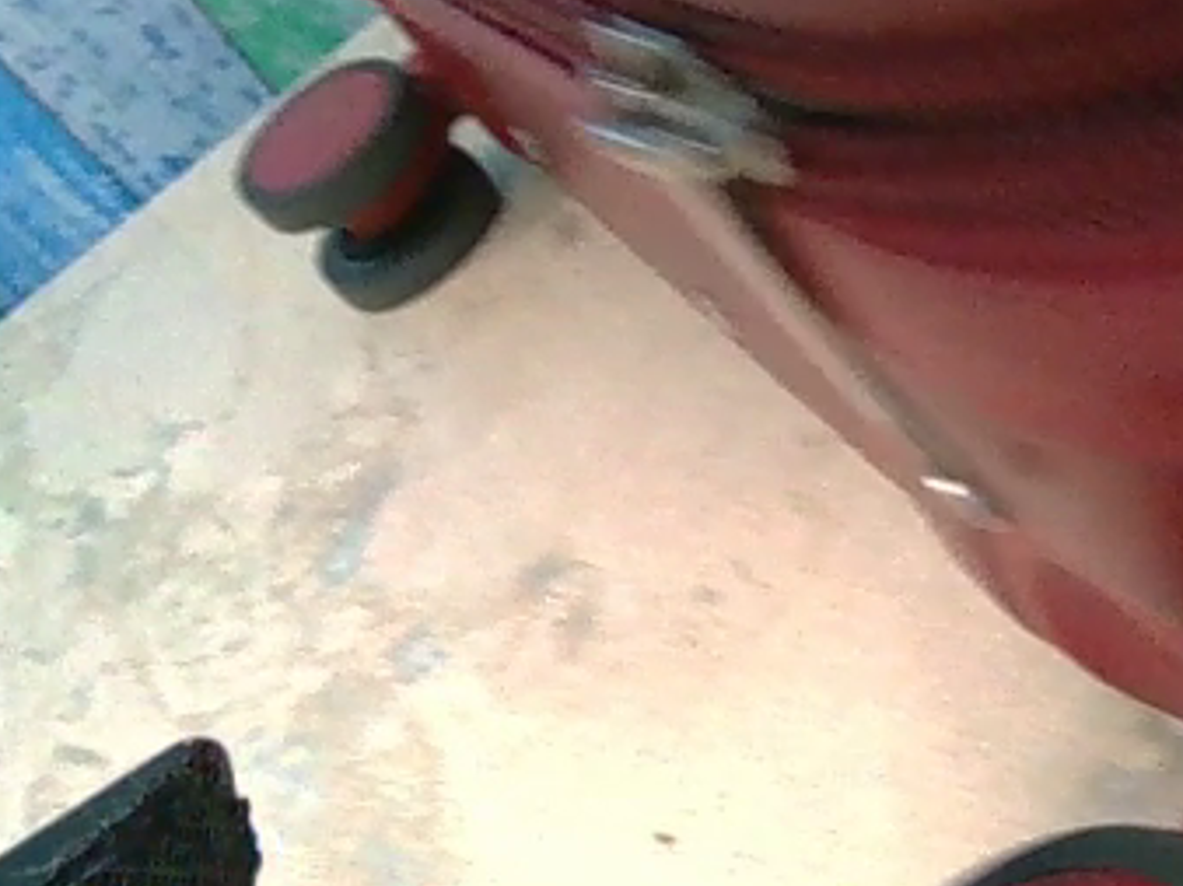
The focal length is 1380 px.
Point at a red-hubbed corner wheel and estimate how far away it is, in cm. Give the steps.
Pixel: (351, 159)
Edges: (323, 229), (442, 110)
Apparent size = sqrt((442 - 323)^2 + (229 - 110)^2) = 168 px
Real size ≈ 4.6 cm
Depth = focal length * real size / apparent size = 1380 * 4.6 / 168 = 37.8 cm
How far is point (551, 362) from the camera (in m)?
0.321
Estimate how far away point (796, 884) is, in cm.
19.2
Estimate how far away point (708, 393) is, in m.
0.281
